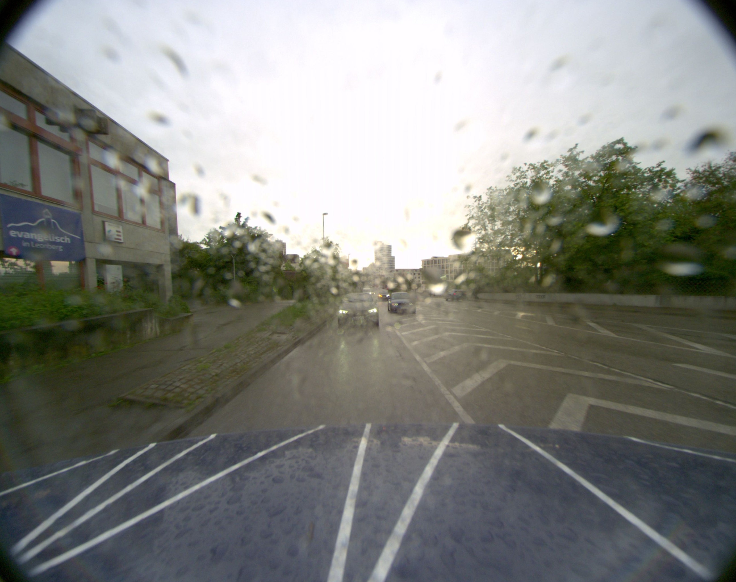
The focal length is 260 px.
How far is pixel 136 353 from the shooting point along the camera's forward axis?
20.8 ft

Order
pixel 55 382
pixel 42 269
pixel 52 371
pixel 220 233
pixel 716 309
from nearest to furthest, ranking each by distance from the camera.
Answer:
1. pixel 55 382
2. pixel 52 371
3. pixel 42 269
4. pixel 716 309
5. pixel 220 233

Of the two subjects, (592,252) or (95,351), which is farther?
(592,252)

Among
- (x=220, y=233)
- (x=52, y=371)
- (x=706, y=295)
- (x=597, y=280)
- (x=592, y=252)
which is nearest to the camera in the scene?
(x=52, y=371)

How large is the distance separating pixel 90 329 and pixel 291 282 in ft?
130

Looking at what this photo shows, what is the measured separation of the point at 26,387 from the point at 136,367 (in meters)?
1.37

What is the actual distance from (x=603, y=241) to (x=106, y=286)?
87.2ft

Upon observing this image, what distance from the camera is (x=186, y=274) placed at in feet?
95.7

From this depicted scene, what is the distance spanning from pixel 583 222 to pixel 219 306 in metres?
28.1

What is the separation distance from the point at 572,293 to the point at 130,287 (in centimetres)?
2844

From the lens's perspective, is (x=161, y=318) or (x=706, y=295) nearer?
(x=161, y=318)

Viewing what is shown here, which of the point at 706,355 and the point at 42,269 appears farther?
the point at 42,269

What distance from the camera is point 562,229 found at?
827 inches

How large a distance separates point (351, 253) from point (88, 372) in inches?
2200

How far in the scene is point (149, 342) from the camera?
285 inches

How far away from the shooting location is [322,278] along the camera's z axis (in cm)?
2003

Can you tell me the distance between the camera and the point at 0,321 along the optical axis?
428 cm

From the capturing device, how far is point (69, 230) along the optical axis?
7.65 m

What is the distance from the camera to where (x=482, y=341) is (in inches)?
315

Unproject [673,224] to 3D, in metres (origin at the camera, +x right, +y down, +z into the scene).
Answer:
(17.80, -4.04, 15.13)

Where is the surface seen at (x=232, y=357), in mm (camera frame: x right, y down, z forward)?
(-3075, 1433, 5830)

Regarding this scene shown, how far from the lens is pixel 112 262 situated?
30.0ft

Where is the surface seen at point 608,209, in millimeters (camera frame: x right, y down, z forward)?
(16654, -5901, 18018)
